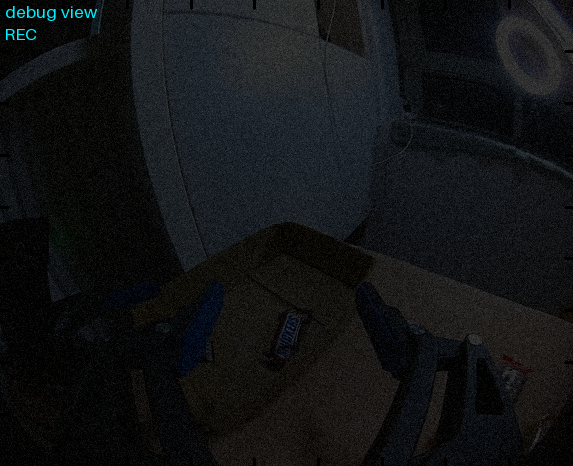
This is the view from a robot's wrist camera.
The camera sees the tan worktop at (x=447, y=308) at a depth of 23 centimetres.
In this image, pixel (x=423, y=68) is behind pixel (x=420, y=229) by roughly 22 centimetres.
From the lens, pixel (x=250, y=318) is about 26 centimetres away.
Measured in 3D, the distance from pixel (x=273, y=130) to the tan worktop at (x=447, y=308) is 36 centimetres.
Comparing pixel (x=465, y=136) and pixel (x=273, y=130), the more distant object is pixel (x=465, y=136).
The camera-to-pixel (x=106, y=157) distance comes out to 24 centimetres.
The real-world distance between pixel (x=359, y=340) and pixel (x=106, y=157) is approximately 43 centimetres.
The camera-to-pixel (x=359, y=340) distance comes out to 22 centimetres.
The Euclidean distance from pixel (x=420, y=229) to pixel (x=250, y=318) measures 66 centimetres.
